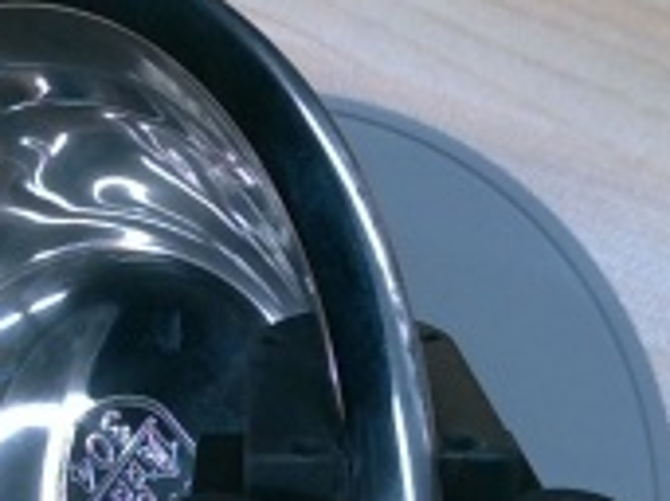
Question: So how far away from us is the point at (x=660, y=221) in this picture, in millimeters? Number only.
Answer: 162

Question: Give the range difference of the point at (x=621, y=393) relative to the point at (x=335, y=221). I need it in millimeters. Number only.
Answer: 74

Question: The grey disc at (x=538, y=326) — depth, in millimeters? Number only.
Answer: 154

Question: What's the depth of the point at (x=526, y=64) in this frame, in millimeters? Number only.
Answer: 176

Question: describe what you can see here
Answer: a shiny, curved metal object, like a bowl or pot, fills the left side, with a smooth rim and lots of reflections. a round grey disc lies behind it on a pale surface that looks like wood. the dark gripper parts are at the bottom, on either side of the rim.

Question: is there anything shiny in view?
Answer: yes, there's a shiny metal surface with bright reflections on it.

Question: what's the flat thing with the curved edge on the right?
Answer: it's a flat, round grey disc with a thin line running just inside its rim.

